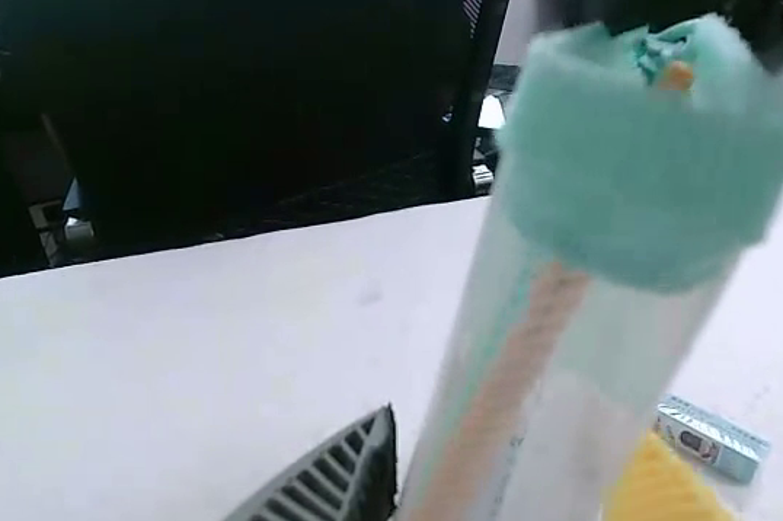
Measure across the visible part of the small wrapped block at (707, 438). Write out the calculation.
Actual span ≈ 2.3 cm
Opposite edges: (696, 460), (720, 416)
Span in pixels = √((720 − 696)² + (460 − 416)²) = 50 px
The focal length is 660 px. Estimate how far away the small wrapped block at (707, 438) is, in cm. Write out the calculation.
Distance from the camera = focal length × actual span / span in pixels = 660 × 2.3 / 50 = 30.4 cm
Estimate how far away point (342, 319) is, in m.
0.387
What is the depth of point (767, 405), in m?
0.336
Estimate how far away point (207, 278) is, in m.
0.421
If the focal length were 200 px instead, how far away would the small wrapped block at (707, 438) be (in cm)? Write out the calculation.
Distance from the camera = focal length × actual span / span in pixels = 200 × 2.3 / 50 = 9.2 cm
